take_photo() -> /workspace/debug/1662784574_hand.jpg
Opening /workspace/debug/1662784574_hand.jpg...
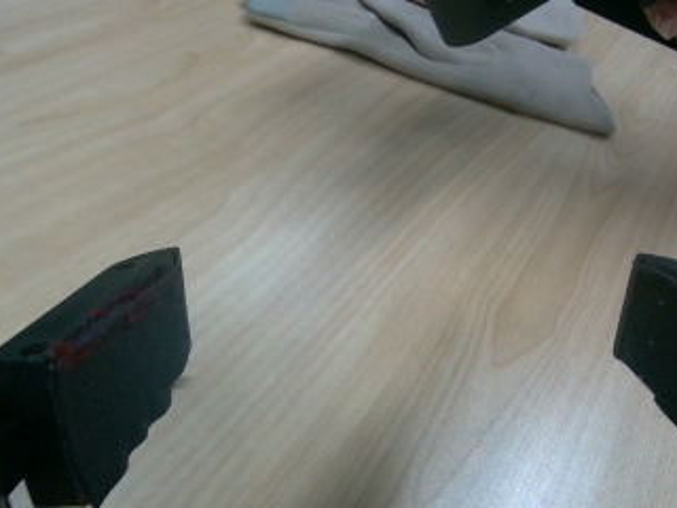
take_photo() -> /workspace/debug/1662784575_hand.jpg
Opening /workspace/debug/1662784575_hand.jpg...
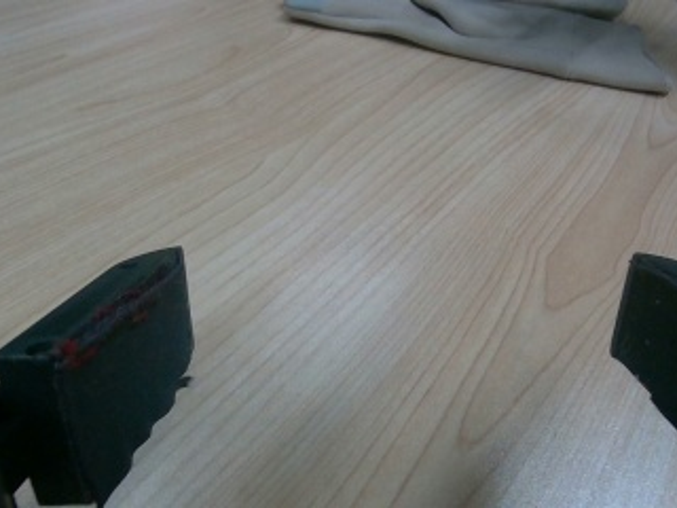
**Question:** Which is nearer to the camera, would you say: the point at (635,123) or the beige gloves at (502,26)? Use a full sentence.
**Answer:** Comparing how far the point at (635,123) and the beige gloves at (502,26) are from the camera, the nearer is the point at (635,123).

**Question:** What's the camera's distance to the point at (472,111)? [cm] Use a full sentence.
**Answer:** The scene depth at the point at (472,111) is 23.7 cm.

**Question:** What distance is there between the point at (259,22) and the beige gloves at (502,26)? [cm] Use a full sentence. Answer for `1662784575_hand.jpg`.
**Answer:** The straight-line distance between the point at (259,22) and the beige gloves at (502,26) is 15.7 cm.

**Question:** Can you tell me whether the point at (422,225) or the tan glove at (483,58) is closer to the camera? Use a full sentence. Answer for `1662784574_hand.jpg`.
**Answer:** Between the point at (422,225) and the tan glove at (483,58), the one that comes first in depth is the point at (422,225).

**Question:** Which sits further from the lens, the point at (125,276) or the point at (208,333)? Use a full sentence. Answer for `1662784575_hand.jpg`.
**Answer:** Of the point at (208,333) and the point at (125,276), the more remote from the camera is the point at (208,333).

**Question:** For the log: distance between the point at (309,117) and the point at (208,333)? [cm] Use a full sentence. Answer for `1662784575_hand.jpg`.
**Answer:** Taking depth into account, the point at (309,117) and the point at (208,333) are 12.8 cm apart.

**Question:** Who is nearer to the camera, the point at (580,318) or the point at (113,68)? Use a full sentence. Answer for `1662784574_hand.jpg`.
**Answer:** Measured from the camera, the closer of the point at (580,318) and the point at (113,68) is the point at (580,318).

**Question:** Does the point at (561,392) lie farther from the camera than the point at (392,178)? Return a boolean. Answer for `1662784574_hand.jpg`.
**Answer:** false

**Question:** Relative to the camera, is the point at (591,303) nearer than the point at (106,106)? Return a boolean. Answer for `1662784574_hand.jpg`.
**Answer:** true

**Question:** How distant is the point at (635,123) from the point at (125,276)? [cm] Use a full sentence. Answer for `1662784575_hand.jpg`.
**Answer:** Measured point to point, the point at (125,276) and the point at (635,123) are 25.7 cm apart.

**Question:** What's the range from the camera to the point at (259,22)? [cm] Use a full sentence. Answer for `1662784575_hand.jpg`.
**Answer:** From where the picture was taken, the point at (259,22) is about 30.3 cm away.

